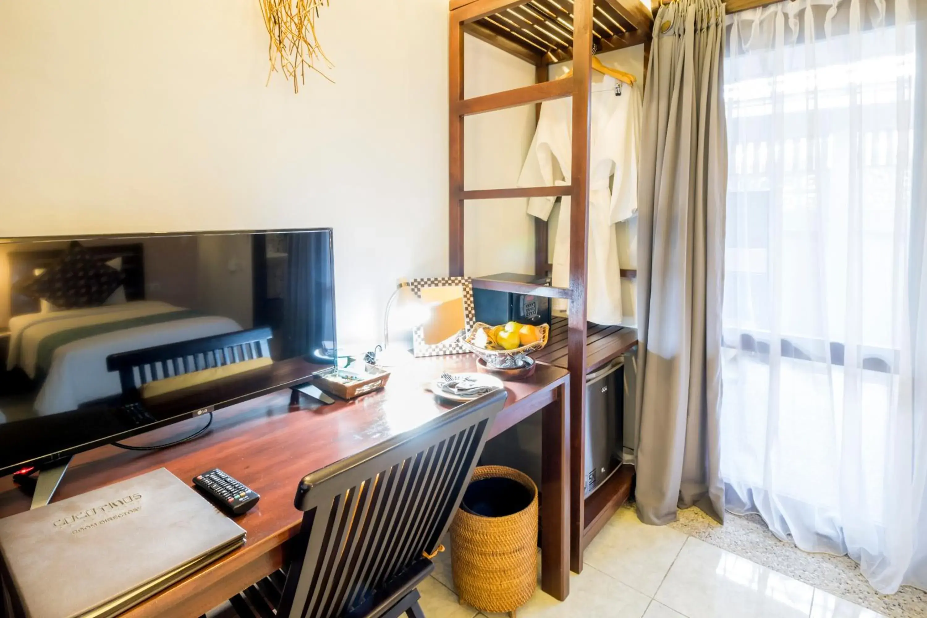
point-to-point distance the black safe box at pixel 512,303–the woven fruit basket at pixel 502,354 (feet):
1.4
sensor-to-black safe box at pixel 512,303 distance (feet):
7.7
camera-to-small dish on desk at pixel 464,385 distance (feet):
5.7
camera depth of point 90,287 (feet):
4.3
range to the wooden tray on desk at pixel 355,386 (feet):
5.6
